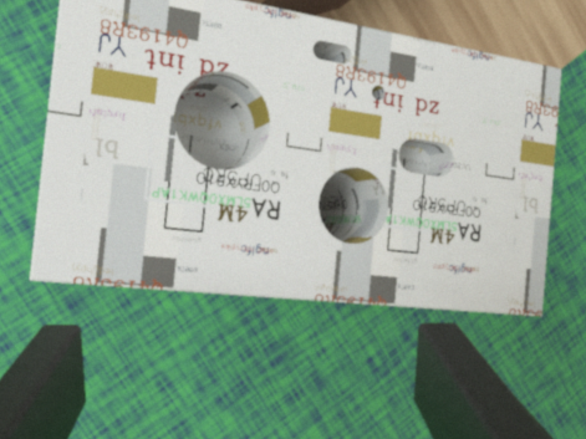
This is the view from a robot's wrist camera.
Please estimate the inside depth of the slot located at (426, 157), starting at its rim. 12 millimetres
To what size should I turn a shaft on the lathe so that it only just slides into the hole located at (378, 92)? 4 millimetres
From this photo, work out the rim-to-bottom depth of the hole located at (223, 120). 27 millimetres
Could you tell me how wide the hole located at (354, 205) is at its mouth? 22 millimetres
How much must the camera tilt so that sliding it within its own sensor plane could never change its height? 21°
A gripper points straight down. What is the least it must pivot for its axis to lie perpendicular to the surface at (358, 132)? 0°
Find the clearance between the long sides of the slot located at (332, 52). 5 millimetres
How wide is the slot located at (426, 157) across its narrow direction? 10 millimetres
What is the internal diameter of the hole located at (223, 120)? 26 millimetres
